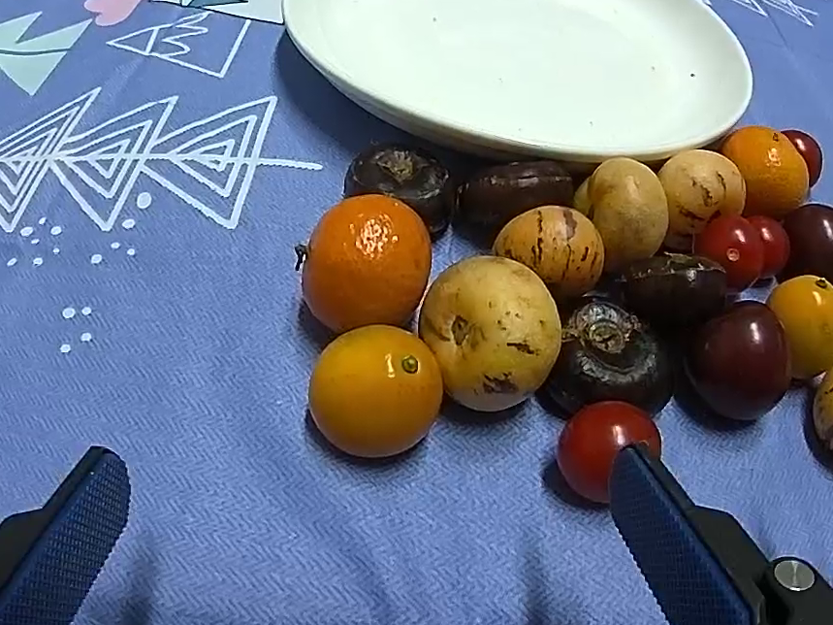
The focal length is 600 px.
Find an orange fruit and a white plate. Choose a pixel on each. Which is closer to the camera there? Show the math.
Orange fruit: at (367, 257), depth ≈ 17.5 cm
White plate: at (491, 39), depth ≈ 31.0 cm
Comparison: 17.5 < 31.0
Closer to the camera: orange fruit
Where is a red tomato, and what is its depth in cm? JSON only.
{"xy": [603, 428], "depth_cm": 15.3}
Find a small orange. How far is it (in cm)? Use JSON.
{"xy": [765, 156], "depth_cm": 21.6}
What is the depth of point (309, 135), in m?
0.267
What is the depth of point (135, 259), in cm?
22.2
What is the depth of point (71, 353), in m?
0.196
